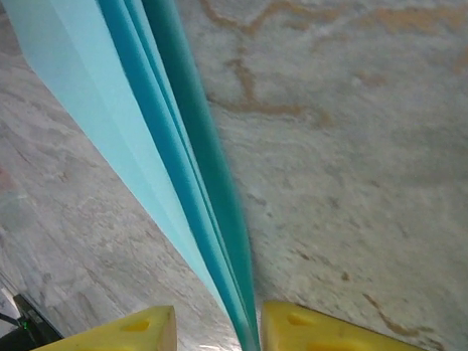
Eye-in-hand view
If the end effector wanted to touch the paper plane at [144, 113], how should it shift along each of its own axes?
left by 1.8 centimetres, then up by 4.4 centimetres, then forward by 2.4 centimetres
